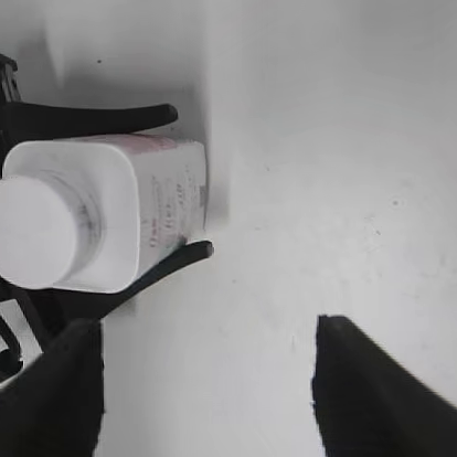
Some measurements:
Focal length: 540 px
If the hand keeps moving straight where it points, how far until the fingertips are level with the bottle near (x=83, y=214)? Looks like 6.3 centimetres.
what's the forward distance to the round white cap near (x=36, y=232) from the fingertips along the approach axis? About 6.4 centimetres.
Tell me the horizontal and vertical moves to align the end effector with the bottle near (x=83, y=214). Move 3.9 centimetres left and 1.0 centimetres up.
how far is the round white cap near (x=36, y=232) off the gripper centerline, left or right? From here, 5.5 centimetres left.
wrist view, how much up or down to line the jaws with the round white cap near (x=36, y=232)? Nudge it 0.4 centimetres up.
